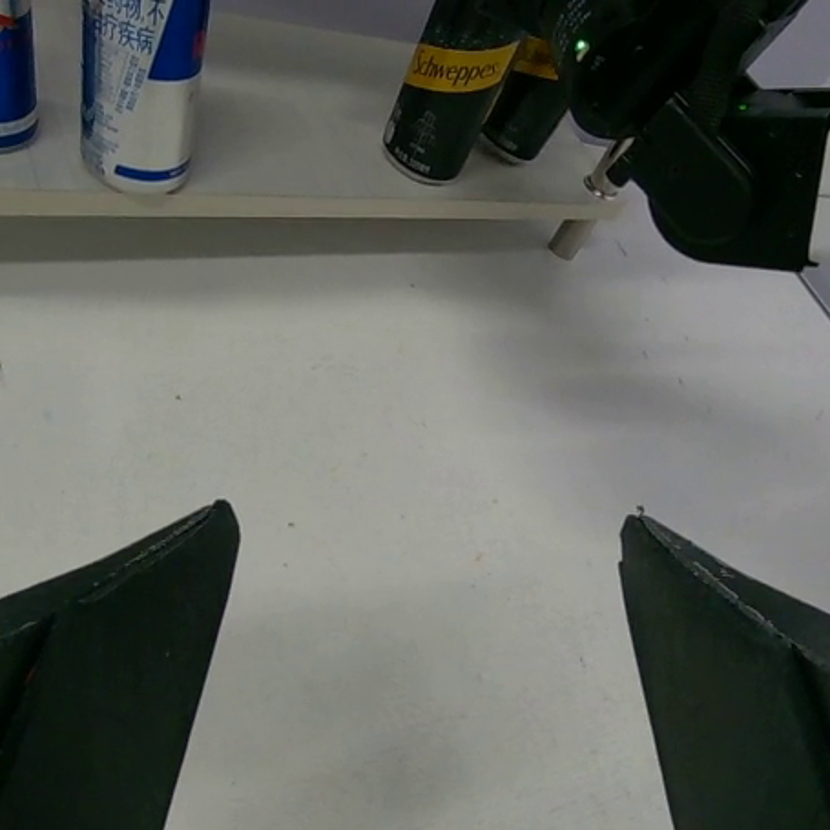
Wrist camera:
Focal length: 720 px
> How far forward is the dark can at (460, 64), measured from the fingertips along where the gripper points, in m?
About 0.331m
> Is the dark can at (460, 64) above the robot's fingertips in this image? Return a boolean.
True
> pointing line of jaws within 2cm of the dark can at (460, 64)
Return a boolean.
False
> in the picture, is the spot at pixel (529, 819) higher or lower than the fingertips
Lower
